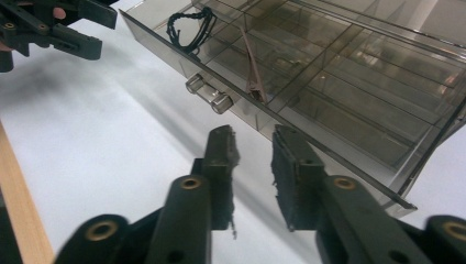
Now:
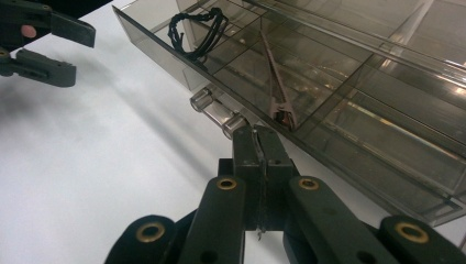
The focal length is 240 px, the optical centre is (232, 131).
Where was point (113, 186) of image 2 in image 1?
[132, 148]
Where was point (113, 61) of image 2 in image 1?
[131, 47]
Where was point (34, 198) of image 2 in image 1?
[64, 158]
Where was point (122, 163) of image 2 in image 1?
[139, 130]
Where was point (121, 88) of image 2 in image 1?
[138, 69]
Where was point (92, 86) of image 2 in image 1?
[112, 68]
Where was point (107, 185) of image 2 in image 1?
[126, 147]
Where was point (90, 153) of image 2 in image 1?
[111, 122]
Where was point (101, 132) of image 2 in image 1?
[121, 105]
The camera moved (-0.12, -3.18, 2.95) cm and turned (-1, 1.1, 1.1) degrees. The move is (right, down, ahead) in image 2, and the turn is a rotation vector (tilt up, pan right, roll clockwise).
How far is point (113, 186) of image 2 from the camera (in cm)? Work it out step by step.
In image 1: (132, 148)
Lens distortion: small
Corrected for the turn = (132, 148) rotated by (1, -1.1, -1.1) degrees = (127, 146)
Parallax in y = 146 - 186 = -40 px
Pixels from centre = 146 - 131 = 15 px
Depth = (focal length · move down - pixels from centre · move ahead) / parallax = (240 · (-3.18) - 15 · 2.95) / (-40) = (-763.2 - 44.25) / (-40) = -807.45 / (-40) = 20.2 cm
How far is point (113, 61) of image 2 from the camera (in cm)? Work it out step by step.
In image 1: (131, 47)
Lens distortion: small
Corrected for the turn = (131, 47) rotated by (1, -1.1, -1.1) degrees = (123, 44)
Parallax in y = 44 - 61 = -17 px
Pixels from centre = 44 - 131 = -87 px
Depth = (focal length · move down - pixels from centre · move ahead) / parallax = (240 · (-3.18) - (-87) · 2.95) / (-17) = (-763.2 - (-256.65)) / (-17) = -506.55 / (-17) = 29.8 cm
